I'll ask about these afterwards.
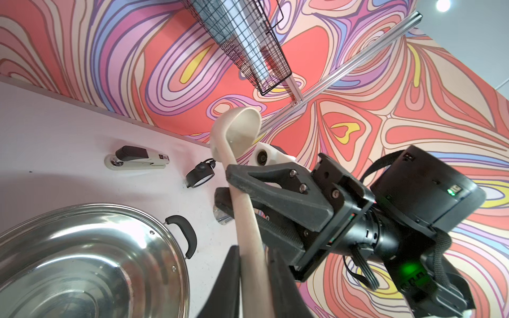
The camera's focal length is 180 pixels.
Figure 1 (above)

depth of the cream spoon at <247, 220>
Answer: 10.6 cm, roughly.
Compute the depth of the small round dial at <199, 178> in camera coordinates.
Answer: Maybe 56.1 cm.
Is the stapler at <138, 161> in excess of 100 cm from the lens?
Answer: no
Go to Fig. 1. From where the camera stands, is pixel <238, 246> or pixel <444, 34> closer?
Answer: Pixel <238, 246>.
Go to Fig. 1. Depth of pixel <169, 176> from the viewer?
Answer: Maybe 54.7 cm.
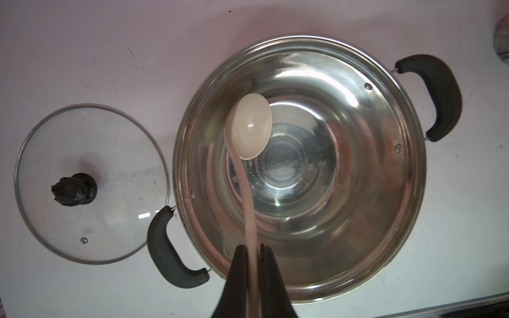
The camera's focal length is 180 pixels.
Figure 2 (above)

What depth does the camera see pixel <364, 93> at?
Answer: Estimated at 20.4 cm.
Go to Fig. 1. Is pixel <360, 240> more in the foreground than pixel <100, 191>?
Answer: yes
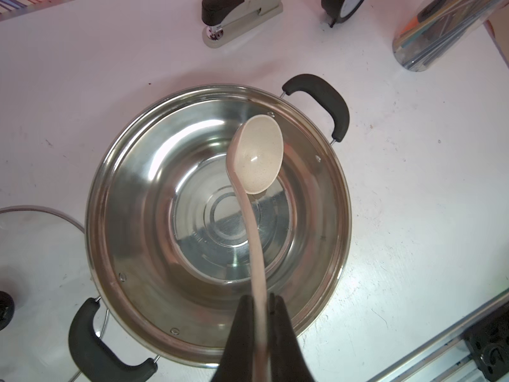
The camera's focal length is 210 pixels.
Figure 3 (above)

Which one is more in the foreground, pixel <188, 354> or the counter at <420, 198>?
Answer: pixel <188, 354>
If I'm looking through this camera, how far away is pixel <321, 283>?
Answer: The camera is 23.3 cm from pixel <321, 283>.
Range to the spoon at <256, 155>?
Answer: Its depth is about 26.0 cm.
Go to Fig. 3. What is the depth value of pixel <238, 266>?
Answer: 31.9 cm from the camera.
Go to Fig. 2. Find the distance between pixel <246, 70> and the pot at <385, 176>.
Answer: About 20.7 cm.
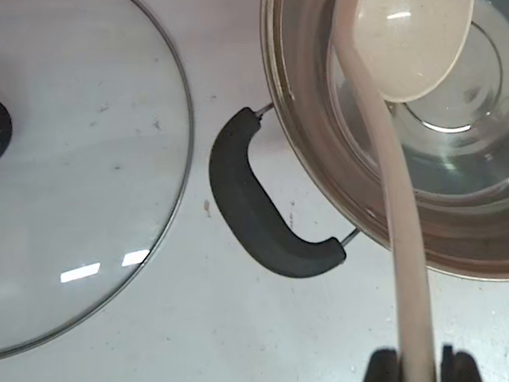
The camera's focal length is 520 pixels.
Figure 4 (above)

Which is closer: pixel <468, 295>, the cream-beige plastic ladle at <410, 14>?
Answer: The closer one is the cream-beige plastic ladle at <410, 14>.
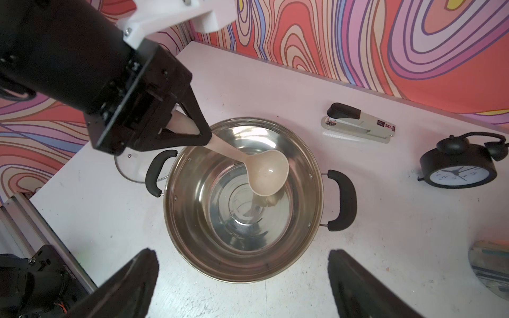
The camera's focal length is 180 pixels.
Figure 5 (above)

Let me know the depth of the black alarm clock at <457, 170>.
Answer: Looks like 31.6 cm.
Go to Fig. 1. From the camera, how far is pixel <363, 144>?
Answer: About 71.4 cm from the camera.
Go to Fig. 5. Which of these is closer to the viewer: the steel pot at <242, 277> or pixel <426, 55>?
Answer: Closer: the steel pot at <242, 277>
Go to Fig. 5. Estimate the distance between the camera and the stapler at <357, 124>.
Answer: Depth: 41.1 cm.
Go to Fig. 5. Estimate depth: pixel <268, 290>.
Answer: Pixel <268, 290> sits about 32.1 cm away.
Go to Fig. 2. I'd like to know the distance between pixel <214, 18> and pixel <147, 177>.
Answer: Close to 26.4 cm.
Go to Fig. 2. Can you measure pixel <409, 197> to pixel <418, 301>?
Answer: approx 26.7 cm
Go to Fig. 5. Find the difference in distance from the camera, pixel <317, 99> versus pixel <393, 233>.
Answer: by 17.1 cm
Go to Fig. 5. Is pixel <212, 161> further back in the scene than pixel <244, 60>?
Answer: no
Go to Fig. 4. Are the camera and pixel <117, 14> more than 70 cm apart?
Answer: no
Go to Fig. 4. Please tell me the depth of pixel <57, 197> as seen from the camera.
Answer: Roughly 40.0 cm.
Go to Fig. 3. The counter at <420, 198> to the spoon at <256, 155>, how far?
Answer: I'd say 29.4 cm.
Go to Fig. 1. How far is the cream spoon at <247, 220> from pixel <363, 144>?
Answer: It's about 75.2 cm.
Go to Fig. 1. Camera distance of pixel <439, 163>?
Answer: Estimated at 15.4 cm.
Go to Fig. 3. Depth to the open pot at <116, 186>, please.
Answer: I'd estimate 23.0 cm.
